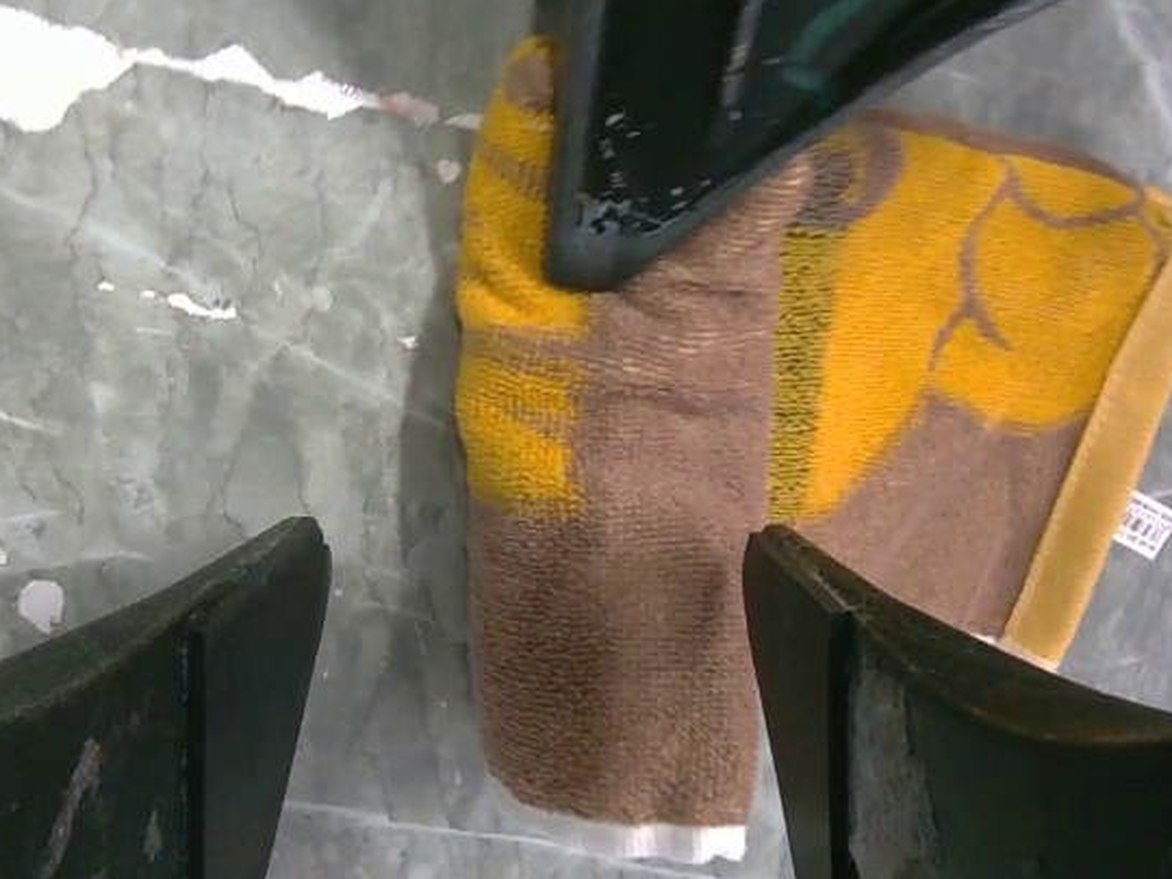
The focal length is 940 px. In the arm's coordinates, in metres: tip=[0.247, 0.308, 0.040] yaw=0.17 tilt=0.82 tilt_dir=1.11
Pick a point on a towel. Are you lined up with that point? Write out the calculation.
Towel: pixel (875, 374)
Going straight down, the gripper lands at: (489, 515)
Offset right in the picture: about 0.098 m
Offset up in the picture: about 0.015 m
Picture right, in the arm's axes = (cos(yaw), sin(yaw)) = (cos(0.17), sin(0.17)) = (0.986, 0.169)
Picture up, in the arm's axes = (-sin(yaw), cos(yaw)) = (-0.169, 0.986)
Move = offset right * picture right + offset up * picture up = 0.098 * (0.986, 0.169) + 0.015 * (-0.169, 0.986) = (0.094, 0.031) m
Goal = tip + move = (0.247, 0.308) + (0.094, 0.031) = (0.341, 0.339) m
Length of the move = sqrt(0.094^2 + 0.031^2) = 0.099 m
Lined up (within 0.02 m)? 0.099 >= 0.02, so no
